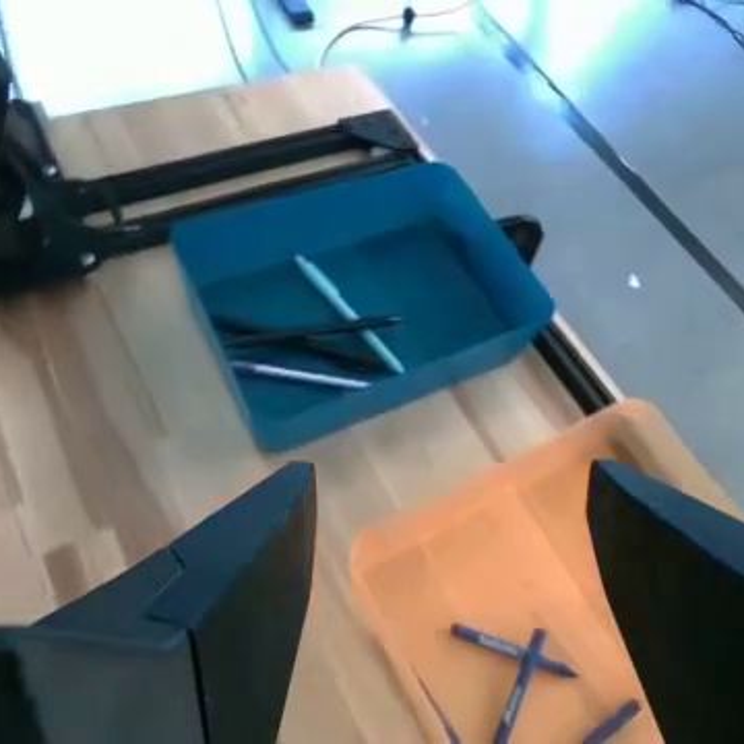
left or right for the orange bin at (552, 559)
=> right
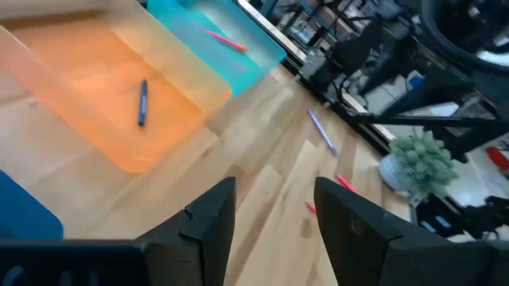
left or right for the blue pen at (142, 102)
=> left
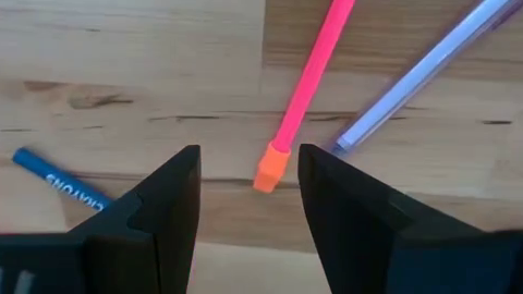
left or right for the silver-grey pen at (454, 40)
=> right
